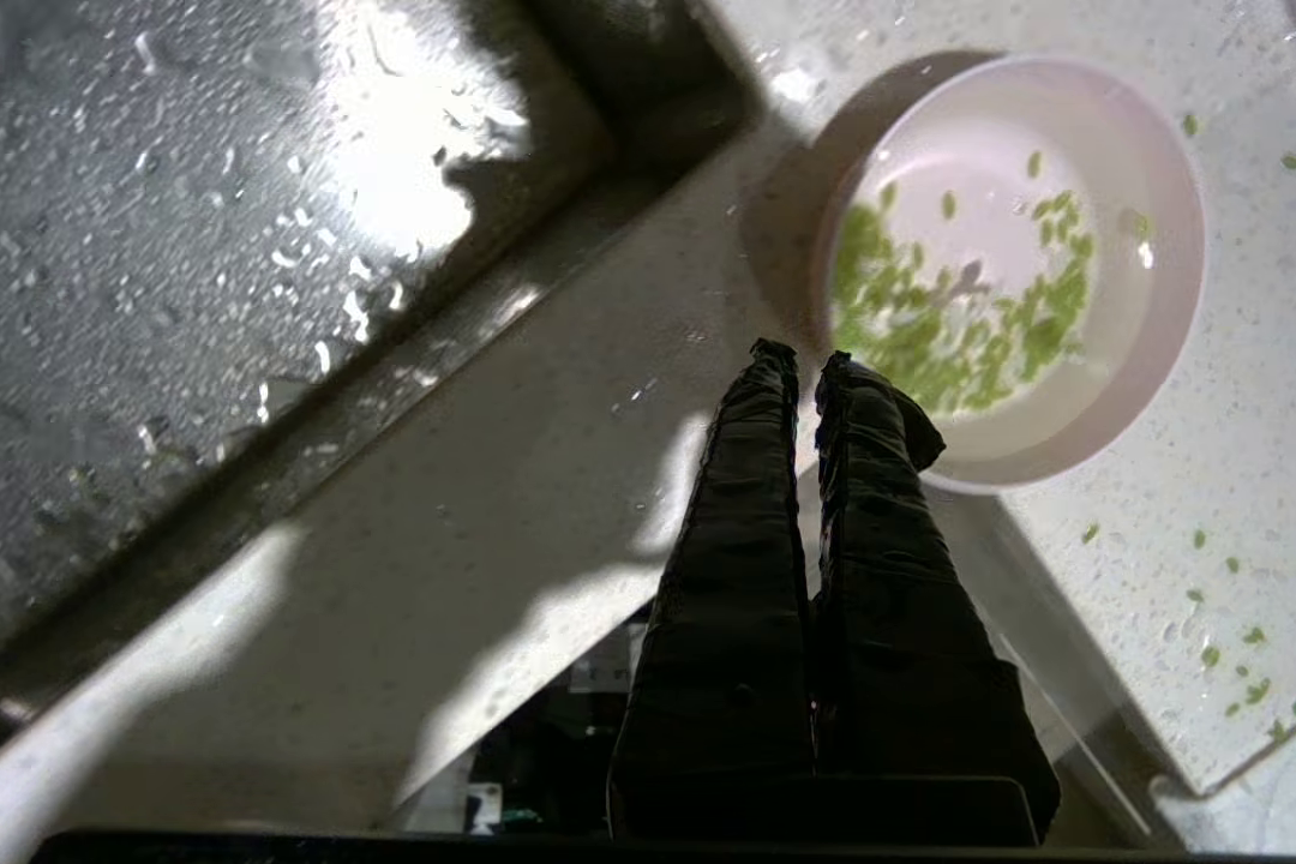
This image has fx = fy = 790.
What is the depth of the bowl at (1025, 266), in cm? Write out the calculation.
Actual size ~ 13.5 cm
Edges: (909, 109), (1137, 417)
Size in pixels = sqrt((1137 - 909)**2 + (417 - 109)**2) = 383 px
Depth = focal length * actual size / size in pixels = 790 * 13.5 / 383 = 27.8 cm
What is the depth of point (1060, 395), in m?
0.29
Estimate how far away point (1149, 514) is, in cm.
34.2
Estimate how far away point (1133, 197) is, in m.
0.27
